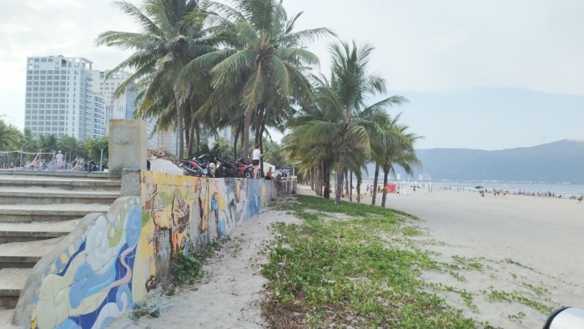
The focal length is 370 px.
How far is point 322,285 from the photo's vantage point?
19.0 ft

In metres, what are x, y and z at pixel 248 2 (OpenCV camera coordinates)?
(-1.91, -7.02, 16.06)

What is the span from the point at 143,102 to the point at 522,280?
18141 millimetres

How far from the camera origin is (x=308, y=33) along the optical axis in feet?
55.9

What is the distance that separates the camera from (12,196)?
4.78 m

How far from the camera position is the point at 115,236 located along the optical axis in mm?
4047

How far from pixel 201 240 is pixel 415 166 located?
23055 millimetres

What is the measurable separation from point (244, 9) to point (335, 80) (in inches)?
232

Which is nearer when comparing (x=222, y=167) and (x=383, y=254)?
(x=383, y=254)

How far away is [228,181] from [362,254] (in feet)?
13.4

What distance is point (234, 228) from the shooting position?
10398 millimetres

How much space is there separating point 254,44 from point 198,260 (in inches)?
475

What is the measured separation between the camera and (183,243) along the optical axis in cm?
630

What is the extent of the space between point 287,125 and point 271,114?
4688mm

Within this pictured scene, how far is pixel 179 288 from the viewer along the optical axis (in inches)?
214

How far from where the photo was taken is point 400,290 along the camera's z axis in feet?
19.1

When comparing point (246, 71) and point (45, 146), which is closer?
point (246, 71)

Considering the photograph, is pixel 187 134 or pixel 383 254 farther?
pixel 187 134

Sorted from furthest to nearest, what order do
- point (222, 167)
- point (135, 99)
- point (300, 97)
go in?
point (135, 99) > point (300, 97) > point (222, 167)

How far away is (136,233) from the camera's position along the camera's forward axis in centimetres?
452

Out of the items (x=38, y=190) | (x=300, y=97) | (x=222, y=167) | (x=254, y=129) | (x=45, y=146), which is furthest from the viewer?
(x=45, y=146)

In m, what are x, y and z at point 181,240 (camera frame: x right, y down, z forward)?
(-1.85, 1.28, 6.18)

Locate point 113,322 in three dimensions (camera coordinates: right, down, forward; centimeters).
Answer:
(-192, 170, 398)
